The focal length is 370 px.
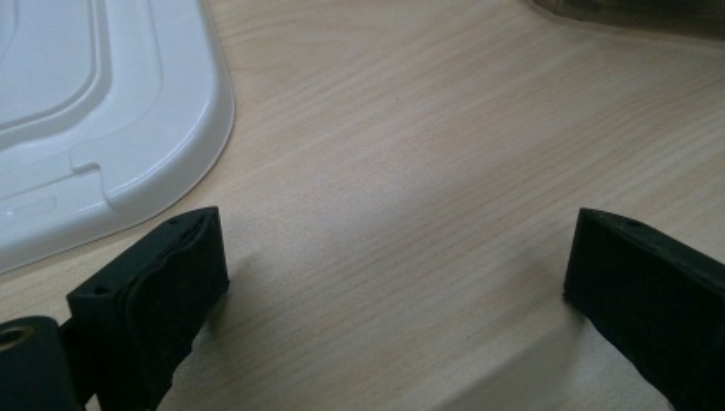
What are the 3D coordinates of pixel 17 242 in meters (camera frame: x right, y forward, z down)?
(-0.091, 0.097, 0.010)

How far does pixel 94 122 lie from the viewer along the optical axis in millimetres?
116

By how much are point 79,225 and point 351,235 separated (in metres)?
0.074

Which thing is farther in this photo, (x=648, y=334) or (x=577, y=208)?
(x=577, y=208)

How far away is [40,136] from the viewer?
0.369 feet

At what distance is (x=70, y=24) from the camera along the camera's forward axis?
0.430 feet

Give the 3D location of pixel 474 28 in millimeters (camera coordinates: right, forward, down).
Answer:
(44, 144, -69)

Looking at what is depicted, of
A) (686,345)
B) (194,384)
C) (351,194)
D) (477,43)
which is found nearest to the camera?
(686,345)

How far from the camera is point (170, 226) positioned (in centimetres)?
7.6

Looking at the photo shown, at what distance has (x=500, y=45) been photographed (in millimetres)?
140

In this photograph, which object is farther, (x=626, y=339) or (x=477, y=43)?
(x=477, y=43)

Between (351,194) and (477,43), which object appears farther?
(477,43)

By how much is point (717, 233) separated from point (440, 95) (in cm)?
9.1

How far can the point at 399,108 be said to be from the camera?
4.99 inches

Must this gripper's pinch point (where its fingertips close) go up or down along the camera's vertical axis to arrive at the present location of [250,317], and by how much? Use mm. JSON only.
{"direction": "down", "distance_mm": 22}

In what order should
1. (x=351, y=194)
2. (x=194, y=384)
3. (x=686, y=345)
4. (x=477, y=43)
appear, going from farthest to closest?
(x=477, y=43) > (x=351, y=194) > (x=194, y=384) > (x=686, y=345)

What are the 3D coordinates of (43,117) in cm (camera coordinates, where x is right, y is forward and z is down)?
(-9.8, 11.3, -2.7)

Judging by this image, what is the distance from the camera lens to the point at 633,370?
9.0cm

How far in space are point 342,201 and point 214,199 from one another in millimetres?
39

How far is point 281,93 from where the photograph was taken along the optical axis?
130mm

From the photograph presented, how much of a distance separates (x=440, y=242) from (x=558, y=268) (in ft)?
0.108

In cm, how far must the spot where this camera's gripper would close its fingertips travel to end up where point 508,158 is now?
4.3

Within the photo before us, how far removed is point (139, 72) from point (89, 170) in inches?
1.59

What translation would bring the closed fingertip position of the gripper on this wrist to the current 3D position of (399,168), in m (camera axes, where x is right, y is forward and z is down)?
(0.002, 0.003, -0.019)

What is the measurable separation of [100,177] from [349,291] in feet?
0.248

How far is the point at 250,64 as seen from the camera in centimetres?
13.6

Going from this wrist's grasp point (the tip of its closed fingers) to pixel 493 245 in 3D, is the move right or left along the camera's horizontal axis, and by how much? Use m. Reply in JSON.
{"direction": "right", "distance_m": 0.028}
